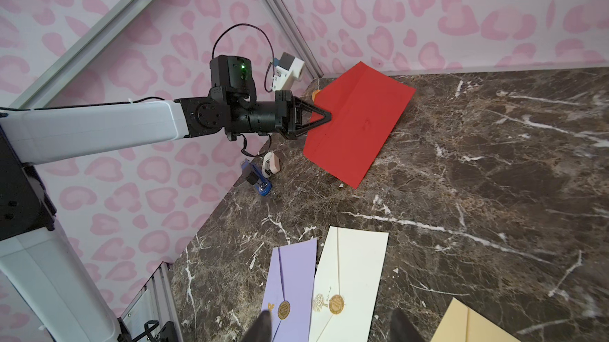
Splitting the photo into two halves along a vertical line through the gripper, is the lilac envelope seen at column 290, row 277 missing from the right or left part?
Right
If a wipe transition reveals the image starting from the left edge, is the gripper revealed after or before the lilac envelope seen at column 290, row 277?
After
